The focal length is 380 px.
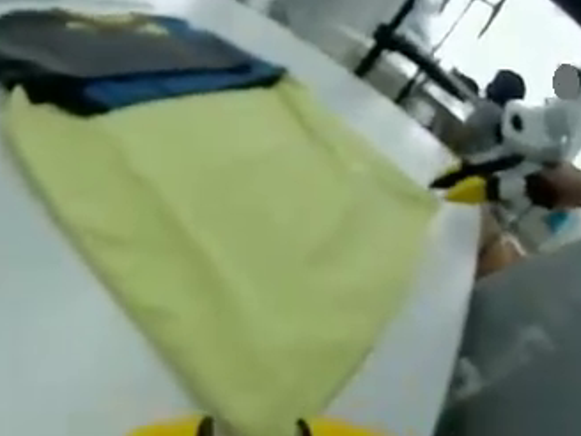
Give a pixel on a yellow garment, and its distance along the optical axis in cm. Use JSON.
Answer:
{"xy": [218, 217], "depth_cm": 20.0}

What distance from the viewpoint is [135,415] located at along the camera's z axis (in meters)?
0.105

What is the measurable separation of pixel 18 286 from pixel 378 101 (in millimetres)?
700

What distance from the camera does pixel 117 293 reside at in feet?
0.443

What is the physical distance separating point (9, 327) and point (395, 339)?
196 mm

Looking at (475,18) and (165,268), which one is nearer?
(165,268)

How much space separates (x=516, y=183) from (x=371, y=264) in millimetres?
255

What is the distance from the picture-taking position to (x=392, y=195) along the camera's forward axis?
36.0 centimetres

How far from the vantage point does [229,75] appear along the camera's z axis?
1.174 feet

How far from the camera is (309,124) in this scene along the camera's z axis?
37.3cm

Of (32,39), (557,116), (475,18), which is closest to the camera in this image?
(32,39)

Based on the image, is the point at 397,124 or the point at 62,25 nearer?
the point at 62,25

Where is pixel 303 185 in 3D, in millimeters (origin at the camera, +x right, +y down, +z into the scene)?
(10, -24, 278)

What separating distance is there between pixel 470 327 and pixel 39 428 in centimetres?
31.7

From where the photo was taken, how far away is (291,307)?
18.1cm

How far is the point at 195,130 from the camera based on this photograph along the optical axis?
25.5cm

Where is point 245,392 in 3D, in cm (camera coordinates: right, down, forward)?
(-1.7, 6.7, 13.3)

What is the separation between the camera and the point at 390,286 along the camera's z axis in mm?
244
